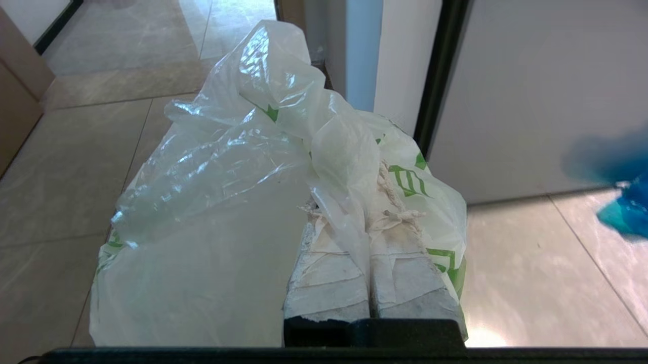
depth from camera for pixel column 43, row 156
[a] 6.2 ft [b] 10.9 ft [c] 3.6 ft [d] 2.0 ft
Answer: c
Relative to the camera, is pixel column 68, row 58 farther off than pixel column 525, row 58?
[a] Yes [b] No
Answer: a
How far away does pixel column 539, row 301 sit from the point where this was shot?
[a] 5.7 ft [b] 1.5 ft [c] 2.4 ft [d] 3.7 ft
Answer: c
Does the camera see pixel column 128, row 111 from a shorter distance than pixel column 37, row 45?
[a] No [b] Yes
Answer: b
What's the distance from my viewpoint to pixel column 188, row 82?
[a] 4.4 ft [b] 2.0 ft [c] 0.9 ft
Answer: a
